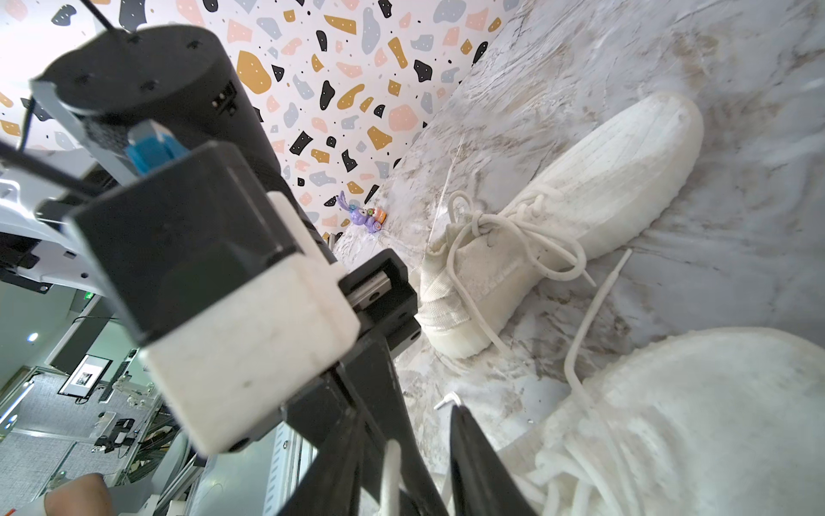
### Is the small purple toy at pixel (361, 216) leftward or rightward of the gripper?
Left.

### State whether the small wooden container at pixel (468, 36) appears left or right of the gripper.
No small wooden container in this image.

